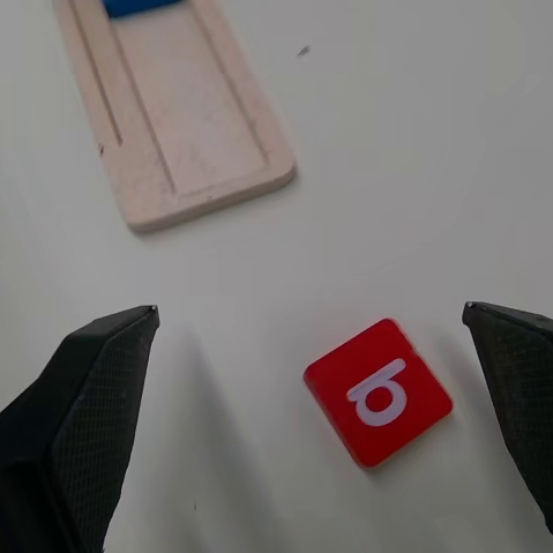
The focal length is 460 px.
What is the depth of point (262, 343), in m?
0.128
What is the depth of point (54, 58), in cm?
16.6
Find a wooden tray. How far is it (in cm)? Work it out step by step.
Position in the image: (193, 143)
Edges: (90, 120), (246, 68)
Size in pixels = √((246 - 90)² + (120 - 68)²) = 164 px
True size ≈ 5.8 cm
Distance = focal length × true size / size in pixels = 460 × 5.8 / 164 = 16.3 cm
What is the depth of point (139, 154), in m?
0.147
